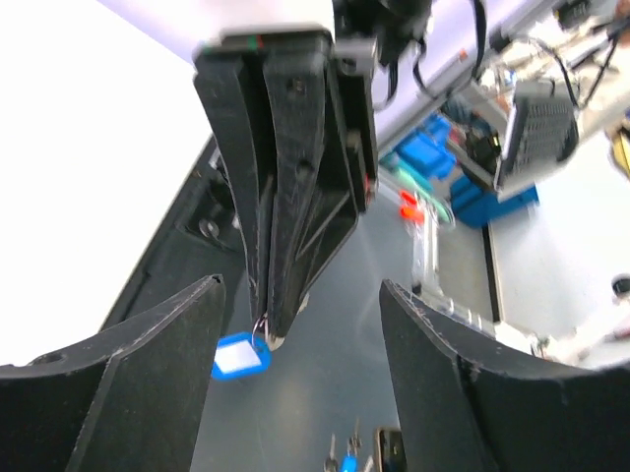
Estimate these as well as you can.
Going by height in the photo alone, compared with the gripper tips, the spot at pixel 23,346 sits lower.
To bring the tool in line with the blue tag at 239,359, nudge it left.
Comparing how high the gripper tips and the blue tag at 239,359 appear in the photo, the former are higher.
